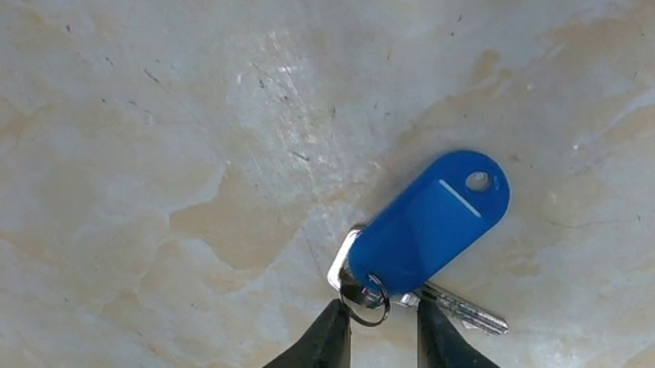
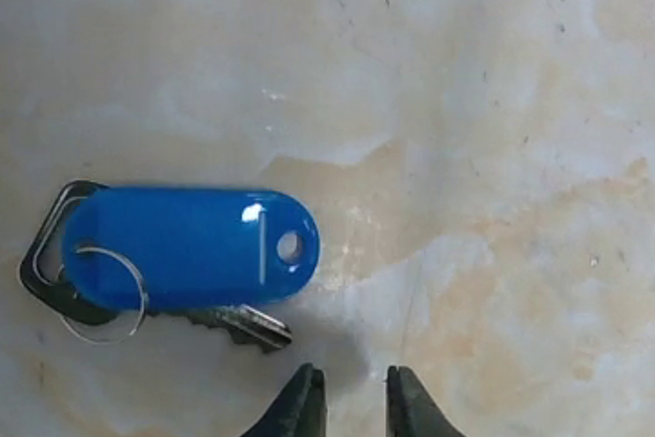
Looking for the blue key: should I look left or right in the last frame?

Left

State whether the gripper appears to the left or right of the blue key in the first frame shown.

Left

